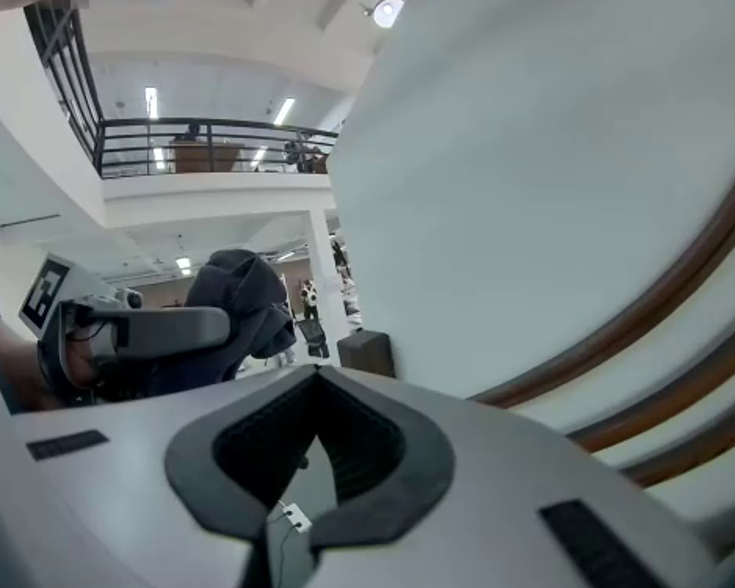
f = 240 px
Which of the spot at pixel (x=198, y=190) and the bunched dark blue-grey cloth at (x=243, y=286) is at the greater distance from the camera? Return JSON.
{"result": "spot at pixel (x=198, y=190)"}
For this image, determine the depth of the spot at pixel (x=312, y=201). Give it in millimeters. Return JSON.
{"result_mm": 2968}
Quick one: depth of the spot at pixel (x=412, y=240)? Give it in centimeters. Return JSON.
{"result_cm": 75.7}
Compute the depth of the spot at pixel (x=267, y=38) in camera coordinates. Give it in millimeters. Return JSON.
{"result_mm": 2425}
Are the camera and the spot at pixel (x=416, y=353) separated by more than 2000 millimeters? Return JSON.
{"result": false}
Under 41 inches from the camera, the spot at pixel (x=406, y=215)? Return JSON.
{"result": true}
